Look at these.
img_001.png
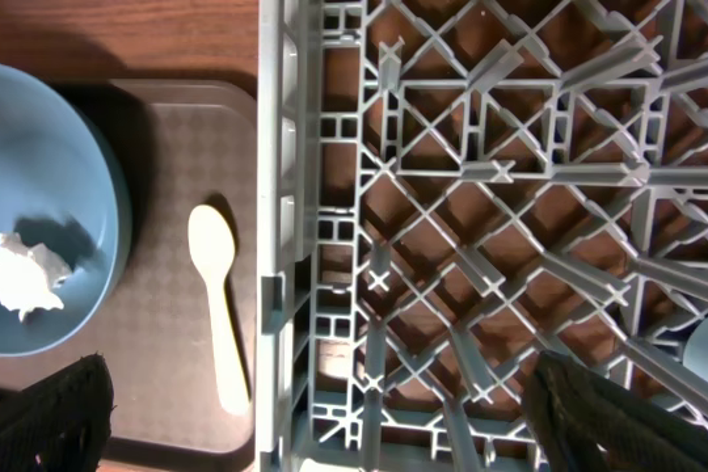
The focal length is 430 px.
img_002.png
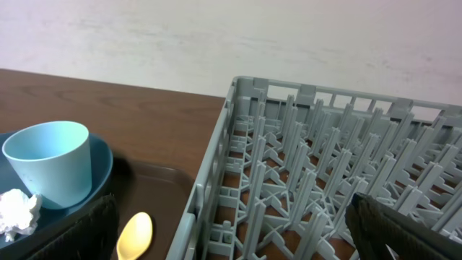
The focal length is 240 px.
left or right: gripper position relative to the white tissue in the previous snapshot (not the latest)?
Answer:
right
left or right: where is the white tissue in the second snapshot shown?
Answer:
left
